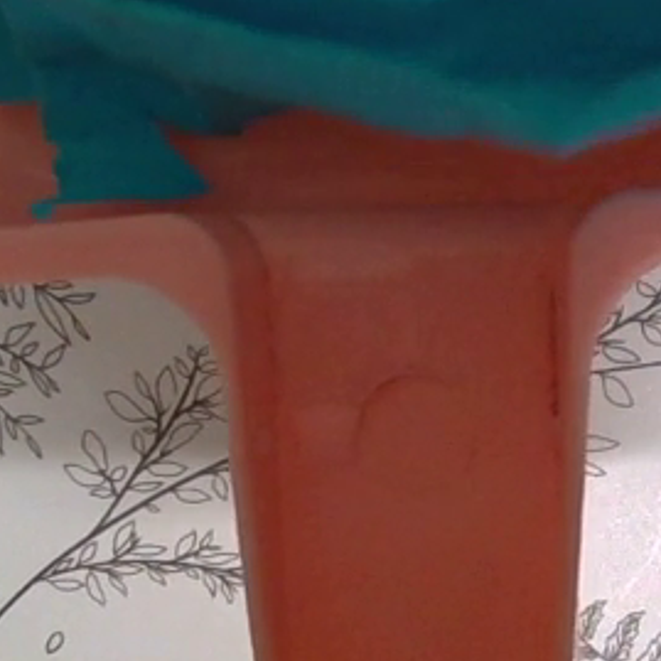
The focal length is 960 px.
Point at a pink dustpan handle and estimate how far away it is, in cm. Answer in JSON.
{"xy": [409, 347], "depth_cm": 6.5}
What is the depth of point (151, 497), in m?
0.128
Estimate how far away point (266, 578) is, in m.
0.069
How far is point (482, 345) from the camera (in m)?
0.065
